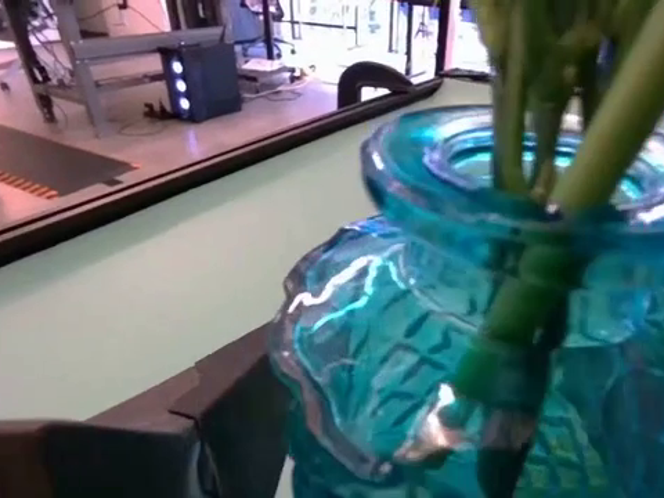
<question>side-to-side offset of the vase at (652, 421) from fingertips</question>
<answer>Right 0.026 m</answer>
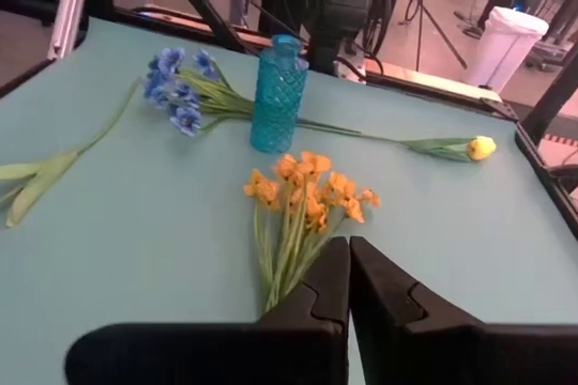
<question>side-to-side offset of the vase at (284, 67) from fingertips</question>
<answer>Left 0.046 m</answer>
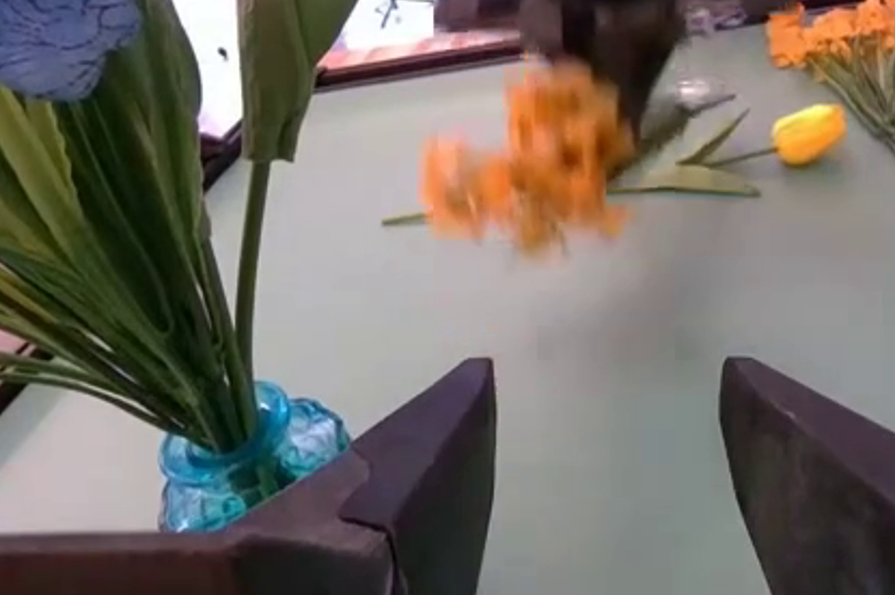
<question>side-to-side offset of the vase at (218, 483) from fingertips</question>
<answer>Left 0.097 m</answer>
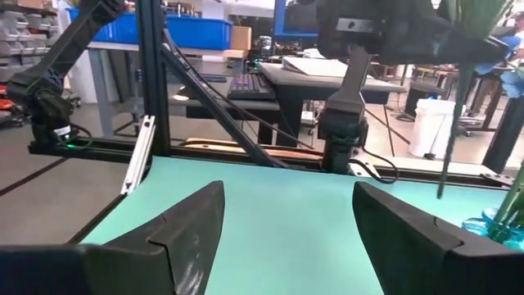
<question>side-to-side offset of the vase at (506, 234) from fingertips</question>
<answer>Right 0.186 m</answer>
